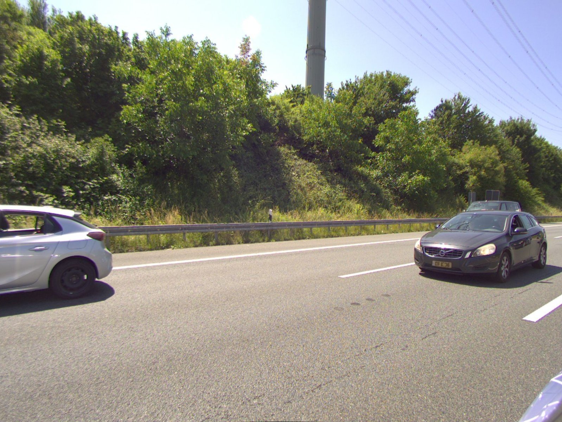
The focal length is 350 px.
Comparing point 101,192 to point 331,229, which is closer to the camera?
point 101,192

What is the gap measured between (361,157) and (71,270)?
27291 mm

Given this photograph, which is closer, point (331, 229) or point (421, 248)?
point (421, 248)

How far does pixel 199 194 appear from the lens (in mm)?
18693

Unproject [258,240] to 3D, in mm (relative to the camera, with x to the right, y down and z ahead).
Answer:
(-955, 1198, 14659)

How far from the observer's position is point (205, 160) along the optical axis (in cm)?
1824

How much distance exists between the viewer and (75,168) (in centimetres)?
1426

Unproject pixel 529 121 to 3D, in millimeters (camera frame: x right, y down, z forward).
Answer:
(46571, -16151, 64877)

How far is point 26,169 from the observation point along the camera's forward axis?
13.2 m

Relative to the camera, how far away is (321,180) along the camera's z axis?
2499cm

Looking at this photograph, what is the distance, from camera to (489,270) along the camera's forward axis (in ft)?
22.5

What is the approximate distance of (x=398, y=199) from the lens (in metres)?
30.4

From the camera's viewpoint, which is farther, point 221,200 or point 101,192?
point 221,200

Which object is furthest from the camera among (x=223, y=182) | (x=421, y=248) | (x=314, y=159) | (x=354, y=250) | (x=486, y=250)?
(x=314, y=159)

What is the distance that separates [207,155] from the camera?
61.7 ft

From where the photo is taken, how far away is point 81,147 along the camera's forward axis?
14764mm

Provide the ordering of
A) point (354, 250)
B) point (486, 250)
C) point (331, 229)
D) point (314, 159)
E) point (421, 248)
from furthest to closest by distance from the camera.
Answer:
point (314, 159) → point (331, 229) → point (354, 250) → point (421, 248) → point (486, 250)

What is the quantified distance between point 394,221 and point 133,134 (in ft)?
52.7

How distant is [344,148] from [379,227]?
8.86 m

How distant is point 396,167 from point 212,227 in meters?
25.4

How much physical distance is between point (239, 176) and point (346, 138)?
12319mm

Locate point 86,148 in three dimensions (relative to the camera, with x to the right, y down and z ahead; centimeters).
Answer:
(-827, -253, 1485)

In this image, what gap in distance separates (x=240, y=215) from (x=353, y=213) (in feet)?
21.4
